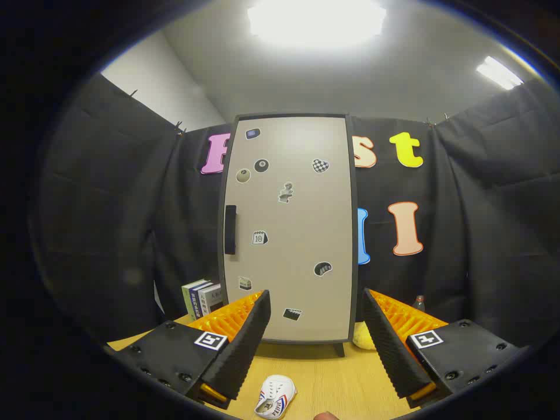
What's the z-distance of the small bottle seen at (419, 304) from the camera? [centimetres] 48.1 cm
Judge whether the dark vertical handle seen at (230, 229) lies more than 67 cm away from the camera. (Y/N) N
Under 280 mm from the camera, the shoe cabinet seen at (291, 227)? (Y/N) N
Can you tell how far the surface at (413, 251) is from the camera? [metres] 0.811 m
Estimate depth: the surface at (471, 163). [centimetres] 60.0 cm
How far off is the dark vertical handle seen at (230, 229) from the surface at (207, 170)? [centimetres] 74.7 cm
